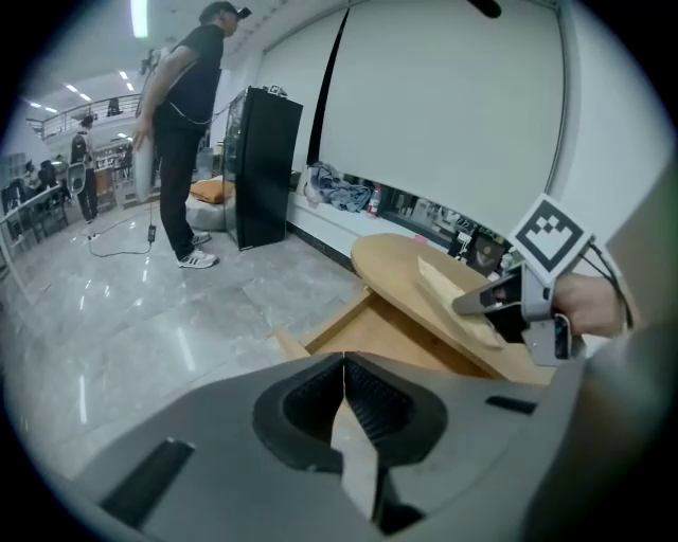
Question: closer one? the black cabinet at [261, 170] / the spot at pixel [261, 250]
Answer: the black cabinet at [261, 170]

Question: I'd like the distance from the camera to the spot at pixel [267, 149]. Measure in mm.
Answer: about 817 millimeters

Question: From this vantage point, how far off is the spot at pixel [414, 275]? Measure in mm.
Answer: about 374 millimeters

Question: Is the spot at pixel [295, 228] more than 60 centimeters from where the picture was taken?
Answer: yes

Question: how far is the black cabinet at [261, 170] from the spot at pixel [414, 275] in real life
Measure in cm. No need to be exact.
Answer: about 108 centimeters

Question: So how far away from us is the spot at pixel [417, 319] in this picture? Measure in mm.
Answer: about 259 millimeters

